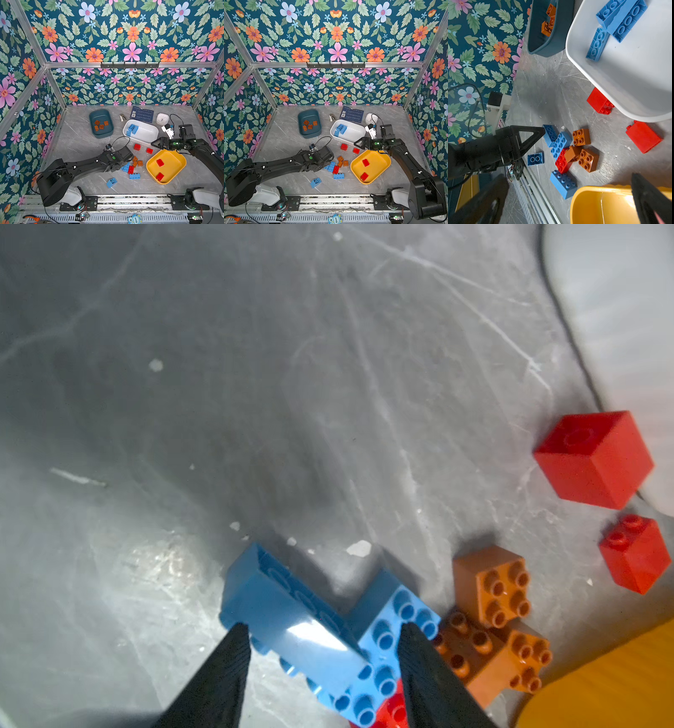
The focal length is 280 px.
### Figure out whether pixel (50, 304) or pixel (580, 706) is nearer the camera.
Pixel (50, 304).

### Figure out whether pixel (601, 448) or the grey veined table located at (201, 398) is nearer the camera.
The grey veined table located at (201, 398).

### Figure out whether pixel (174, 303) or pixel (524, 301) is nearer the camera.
Pixel (174, 303).

